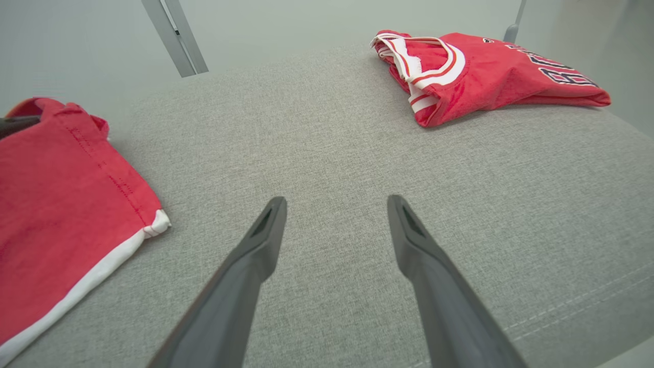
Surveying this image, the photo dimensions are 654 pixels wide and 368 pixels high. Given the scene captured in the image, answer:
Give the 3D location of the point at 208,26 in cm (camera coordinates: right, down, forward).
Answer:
(-29.6, -39.6, 62.7)

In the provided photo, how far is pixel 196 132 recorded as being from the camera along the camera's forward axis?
25.8 cm

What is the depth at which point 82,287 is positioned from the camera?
0.160m

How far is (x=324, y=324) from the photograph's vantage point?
0.144 meters

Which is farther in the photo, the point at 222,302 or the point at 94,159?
the point at 94,159

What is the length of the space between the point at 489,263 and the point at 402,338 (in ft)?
0.235

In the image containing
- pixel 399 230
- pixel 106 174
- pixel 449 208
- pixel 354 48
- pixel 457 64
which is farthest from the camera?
pixel 354 48

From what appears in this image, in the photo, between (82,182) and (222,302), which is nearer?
(222,302)

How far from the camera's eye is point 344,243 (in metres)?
0.168

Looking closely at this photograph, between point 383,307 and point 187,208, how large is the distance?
157 millimetres

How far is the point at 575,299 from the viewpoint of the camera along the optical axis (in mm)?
142

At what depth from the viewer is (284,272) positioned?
0.160 metres

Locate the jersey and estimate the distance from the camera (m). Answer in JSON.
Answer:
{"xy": [485, 71], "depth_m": 0.235}

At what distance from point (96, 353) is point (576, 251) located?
0.994 feet

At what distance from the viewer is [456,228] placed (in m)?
0.169

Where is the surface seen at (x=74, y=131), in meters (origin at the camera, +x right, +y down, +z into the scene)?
(-0.215, -0.044, 0.207)

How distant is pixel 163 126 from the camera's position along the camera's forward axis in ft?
0.904

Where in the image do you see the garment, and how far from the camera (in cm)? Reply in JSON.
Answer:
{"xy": [51, 178], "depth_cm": 18.3}

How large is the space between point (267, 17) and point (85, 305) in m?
0.703
